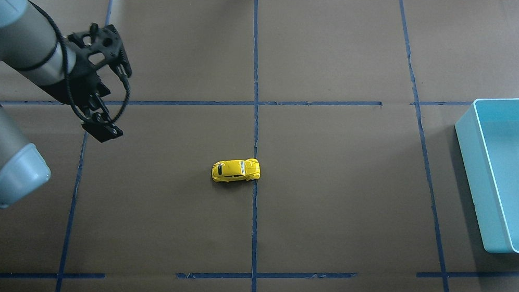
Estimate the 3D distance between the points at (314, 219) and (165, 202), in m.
0.330
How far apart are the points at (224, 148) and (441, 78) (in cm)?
57.8
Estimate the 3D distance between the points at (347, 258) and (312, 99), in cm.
37.9
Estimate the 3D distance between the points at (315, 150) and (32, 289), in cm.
66.4
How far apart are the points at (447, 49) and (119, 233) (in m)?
0.925
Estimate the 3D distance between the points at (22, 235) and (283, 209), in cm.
56.1
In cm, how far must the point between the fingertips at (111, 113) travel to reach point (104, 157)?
21.1
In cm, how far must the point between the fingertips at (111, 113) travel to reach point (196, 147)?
22.8
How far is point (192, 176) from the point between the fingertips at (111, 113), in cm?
23.2
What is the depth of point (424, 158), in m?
0.853
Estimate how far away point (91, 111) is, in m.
0.565
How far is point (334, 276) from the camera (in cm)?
75.7
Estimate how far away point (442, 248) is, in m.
0.781
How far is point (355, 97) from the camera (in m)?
0.903
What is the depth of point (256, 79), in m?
0.925
